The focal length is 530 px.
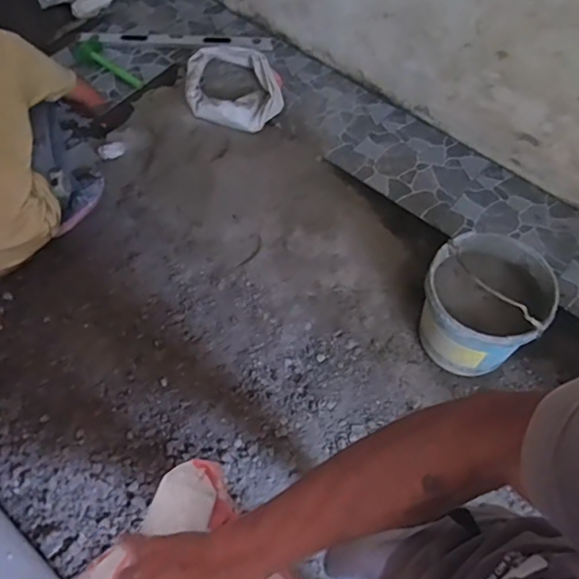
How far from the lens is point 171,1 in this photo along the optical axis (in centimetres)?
208.9

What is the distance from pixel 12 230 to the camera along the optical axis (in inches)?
54.74

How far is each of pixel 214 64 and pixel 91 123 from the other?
1.598ft

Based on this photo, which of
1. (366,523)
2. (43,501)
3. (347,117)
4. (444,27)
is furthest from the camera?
(347,117)

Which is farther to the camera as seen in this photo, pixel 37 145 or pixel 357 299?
pixel 357 299

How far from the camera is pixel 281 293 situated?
160.5 cm

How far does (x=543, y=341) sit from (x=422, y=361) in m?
0.37

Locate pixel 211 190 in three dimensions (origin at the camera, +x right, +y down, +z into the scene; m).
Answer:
(-0.256, -0.323, 1.736)

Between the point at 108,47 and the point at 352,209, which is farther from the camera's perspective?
the point at 108,47

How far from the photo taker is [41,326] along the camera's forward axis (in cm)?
155.7

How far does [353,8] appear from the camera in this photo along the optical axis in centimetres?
170.9

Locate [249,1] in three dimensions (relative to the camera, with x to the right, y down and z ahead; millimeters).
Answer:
(-151, -1084, 1998)

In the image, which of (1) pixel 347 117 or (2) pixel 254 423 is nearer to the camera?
(2) pixel 254 423

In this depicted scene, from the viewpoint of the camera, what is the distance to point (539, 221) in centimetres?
170.9

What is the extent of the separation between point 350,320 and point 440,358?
0.28 meters

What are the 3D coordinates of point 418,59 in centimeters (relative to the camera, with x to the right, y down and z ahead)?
(41.0, -73.1, 168.7)

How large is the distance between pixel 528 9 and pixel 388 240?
71.2cm

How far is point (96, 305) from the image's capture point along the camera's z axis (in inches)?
62.56

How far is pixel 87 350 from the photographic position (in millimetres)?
1517

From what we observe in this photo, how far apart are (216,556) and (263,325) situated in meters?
1.14

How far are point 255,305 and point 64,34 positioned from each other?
1.36 meters

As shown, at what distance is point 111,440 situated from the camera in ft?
4.53

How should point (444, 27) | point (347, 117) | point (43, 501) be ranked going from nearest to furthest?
point (43, 501)
point (444, 27)
point (347, 117)
